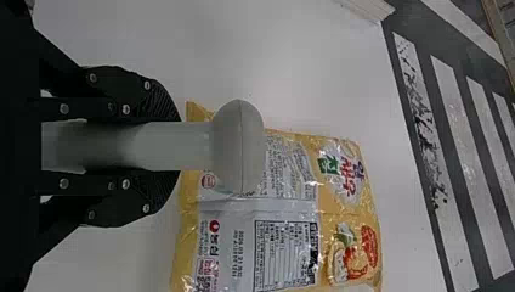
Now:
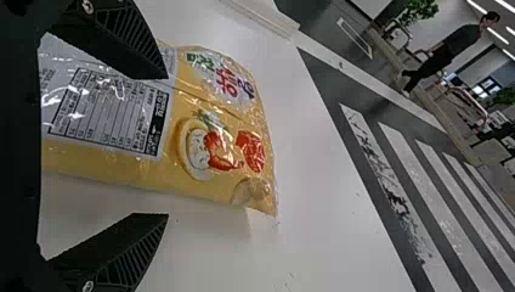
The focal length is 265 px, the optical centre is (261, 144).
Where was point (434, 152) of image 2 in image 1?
[482, 92]
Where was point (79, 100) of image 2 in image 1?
[264, 257]
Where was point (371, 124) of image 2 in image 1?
[421, 58]
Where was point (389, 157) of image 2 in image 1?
[432, 98]
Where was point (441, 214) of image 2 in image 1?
[468, 161]
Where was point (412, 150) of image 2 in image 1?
[459, 89]
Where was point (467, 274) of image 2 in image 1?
[474, 218]
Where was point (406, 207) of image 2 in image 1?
[435, 153]
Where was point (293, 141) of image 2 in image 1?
[377, 183]
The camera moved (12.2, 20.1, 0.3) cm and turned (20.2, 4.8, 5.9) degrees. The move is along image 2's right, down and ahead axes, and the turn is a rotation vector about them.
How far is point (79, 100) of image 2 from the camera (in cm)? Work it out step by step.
Match in image 1: (264, 257)
Lens distortion: small
Without the rotation = (264, 257) rotated by (-20.2, -4.8, -5.9) degrees = (260, 394)
Disparity in y = 394 − 100 = 294 px
Pixels from centre = 394 − 144 = 250 px
Depth = (focal length × move down − pixels from centre × move ahead) / disparity = (265 × 20.1 − 250 × 0.3) / 294 = (5326.5 − 75) / 294 = 5251.5 / 294 = 17.9 cm
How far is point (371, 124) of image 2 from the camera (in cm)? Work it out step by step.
Match in image 1: (421, 58)
Lens distortion: small
Without the rotation = (421, 58) rotated by (-20.2, -4.8, -5.9) degrees = (380, 142)
Disparity in y = 142 − 124 = 18 px
Pixels from centre = 142 − 144 = -2 px
Depth = (focal length × move down − pixels from centre × move ahead) / disparity = (265 × 20.1 − (-2) × 0.3) / 18 = (5326.5 − (-0.6)) / 18 = 5327.1 / 18 = 296.0 cm
